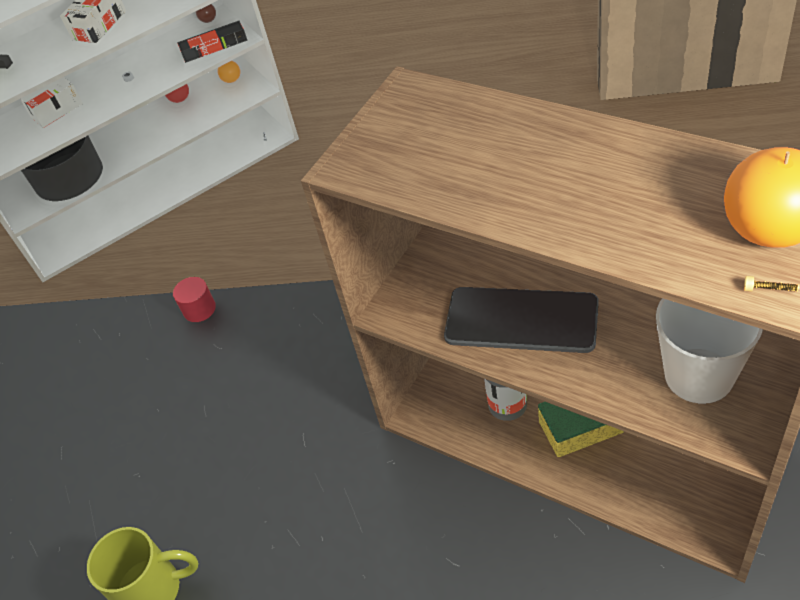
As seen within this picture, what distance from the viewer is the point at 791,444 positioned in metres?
0.754

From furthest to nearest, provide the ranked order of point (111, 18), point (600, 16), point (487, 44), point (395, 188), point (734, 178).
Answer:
point (487, 44) → point (600, 16) → point (111, 18) → point (395, 188) → point (734, 178)

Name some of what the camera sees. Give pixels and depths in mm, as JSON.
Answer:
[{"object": "phone", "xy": [522, 319], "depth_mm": 956}, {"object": "cylinder", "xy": [194, 299], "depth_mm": 1299}]

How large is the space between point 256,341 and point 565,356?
0.520 metres

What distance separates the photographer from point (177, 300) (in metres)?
1.302

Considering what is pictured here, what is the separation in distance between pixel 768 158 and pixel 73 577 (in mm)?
906

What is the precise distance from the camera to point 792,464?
3.454ft

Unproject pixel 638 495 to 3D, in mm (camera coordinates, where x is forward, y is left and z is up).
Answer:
(1049, -274, -225)

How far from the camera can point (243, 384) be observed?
1247 mm

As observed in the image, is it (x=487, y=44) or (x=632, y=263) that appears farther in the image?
(x=487, y=44)

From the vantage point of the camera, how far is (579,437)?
1074 millimetres

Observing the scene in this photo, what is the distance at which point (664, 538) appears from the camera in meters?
1.012

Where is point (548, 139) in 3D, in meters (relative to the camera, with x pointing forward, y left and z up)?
(0.822, -0.134, 0.145)

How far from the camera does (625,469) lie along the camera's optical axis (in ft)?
3.516

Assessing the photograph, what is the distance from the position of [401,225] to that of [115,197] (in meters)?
1.889

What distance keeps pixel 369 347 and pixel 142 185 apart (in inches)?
73.36

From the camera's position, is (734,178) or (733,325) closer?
(734,178)

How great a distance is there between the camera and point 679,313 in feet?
2.852
